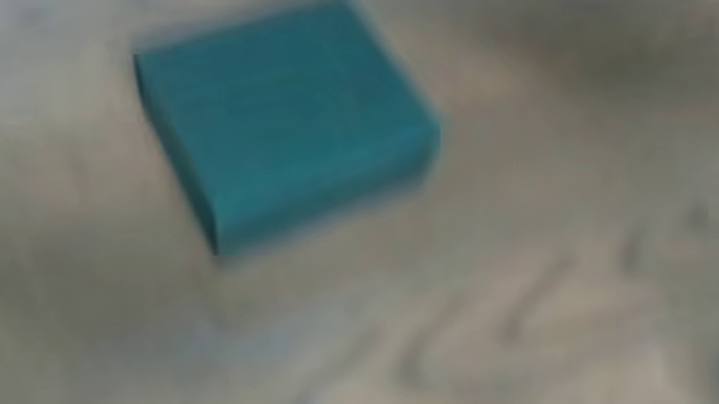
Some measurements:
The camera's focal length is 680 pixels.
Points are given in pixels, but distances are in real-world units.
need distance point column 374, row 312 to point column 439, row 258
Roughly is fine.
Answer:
roughly 8 cm
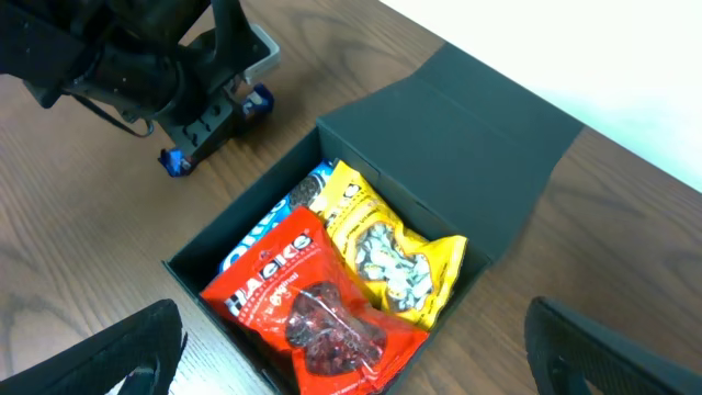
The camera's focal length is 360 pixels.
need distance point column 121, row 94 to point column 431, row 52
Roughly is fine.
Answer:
roughly 37 cm
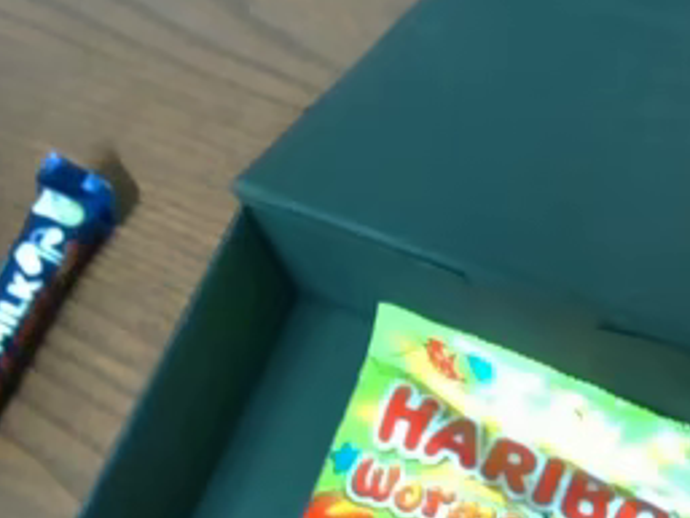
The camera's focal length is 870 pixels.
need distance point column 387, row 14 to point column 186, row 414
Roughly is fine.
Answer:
roughly 21 cm
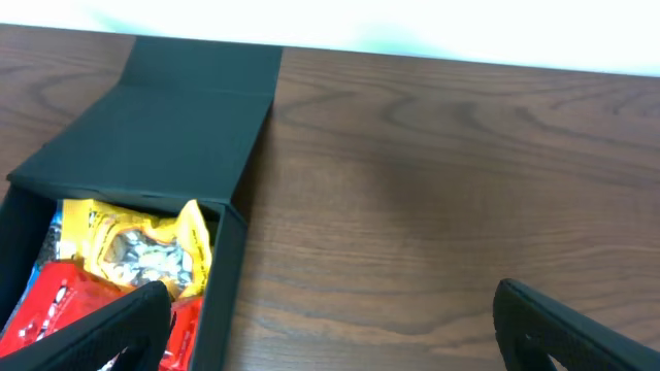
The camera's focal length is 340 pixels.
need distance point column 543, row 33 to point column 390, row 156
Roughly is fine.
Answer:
roughly 24 cm
